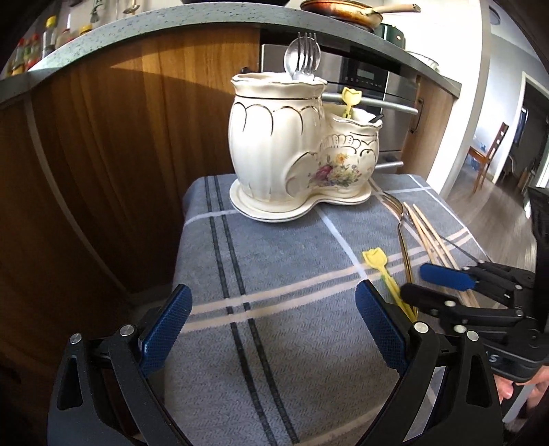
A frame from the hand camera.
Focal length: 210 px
Question: the depth at point (230, 262)?
Answer: 7.7 inches.

Question: Tell me the distance between the camera and point (390, 343).
Answer: 2.6 inches.

Question: Who's farther from the camera here, point (430, 201) or point (97, 229)?
Answer: Point (97, 229).

Question: How do point (257, 152) and point (213, 117) compare, which is closer to the camera?
Answer: Point (257, 152).

Question: From where this photo was taken, how far away is point (453, 182)?
Answer: 37.4 inches.

